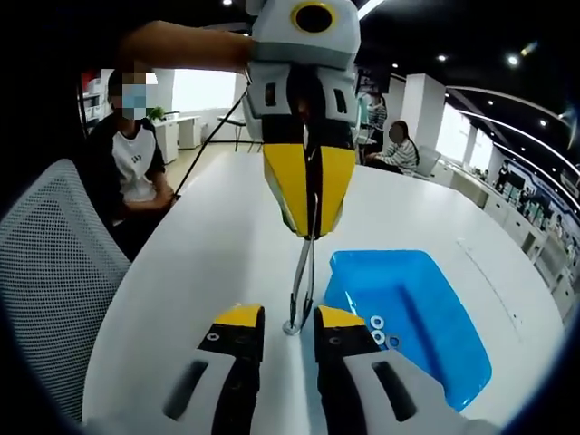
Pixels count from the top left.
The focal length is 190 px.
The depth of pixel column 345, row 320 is 0.086 meters.
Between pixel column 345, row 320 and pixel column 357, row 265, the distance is 0.090 meters.
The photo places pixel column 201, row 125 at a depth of 3.649 meters.
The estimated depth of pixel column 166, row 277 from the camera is 0.167 meters.
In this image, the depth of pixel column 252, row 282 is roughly 0.187 meters.
